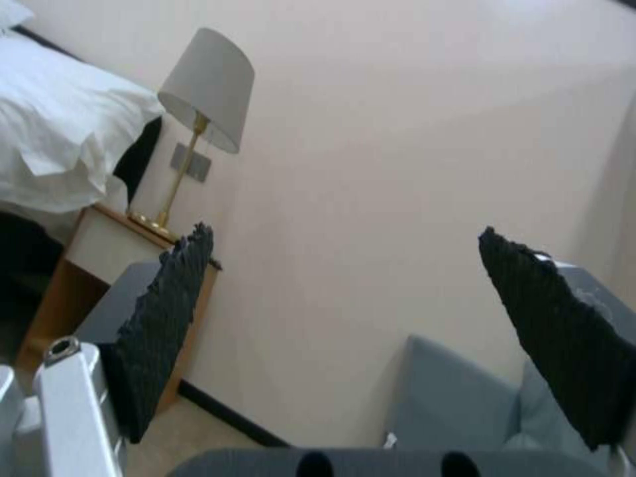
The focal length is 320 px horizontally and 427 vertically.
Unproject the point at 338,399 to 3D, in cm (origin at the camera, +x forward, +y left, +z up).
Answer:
(134.9, -8.9, -51.0)

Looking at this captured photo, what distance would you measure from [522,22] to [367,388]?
1.519 m

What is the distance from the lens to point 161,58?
1.537m

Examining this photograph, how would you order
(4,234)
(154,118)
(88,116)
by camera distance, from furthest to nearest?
(154,118) → (88,116) → (4,234)

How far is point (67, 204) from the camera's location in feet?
3.031

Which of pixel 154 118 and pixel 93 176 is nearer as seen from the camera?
pixel 93 176

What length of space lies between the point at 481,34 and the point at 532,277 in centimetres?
180.6

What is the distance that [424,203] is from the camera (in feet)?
4.800

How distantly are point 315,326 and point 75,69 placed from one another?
1257mm

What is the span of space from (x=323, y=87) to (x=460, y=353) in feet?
3.580

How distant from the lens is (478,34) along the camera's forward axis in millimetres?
1562

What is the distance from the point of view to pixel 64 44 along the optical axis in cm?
152.4

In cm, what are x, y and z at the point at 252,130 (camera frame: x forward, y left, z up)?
(150.7, 30.4, 37.7)

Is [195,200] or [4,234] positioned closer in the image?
[4,234]

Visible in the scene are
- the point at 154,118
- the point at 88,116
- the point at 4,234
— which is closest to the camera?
the point at 4,234

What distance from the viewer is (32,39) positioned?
4.996ft

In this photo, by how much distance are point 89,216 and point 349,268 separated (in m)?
0.969

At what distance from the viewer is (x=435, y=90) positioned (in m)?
1.527

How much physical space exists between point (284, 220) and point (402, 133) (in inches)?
24.75

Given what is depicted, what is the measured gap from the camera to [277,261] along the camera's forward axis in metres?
1.429

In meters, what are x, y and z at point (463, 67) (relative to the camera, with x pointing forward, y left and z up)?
(1.541, -0.702, 0.618)

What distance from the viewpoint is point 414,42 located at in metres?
1.555

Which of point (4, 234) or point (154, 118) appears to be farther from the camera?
point (154, 118)
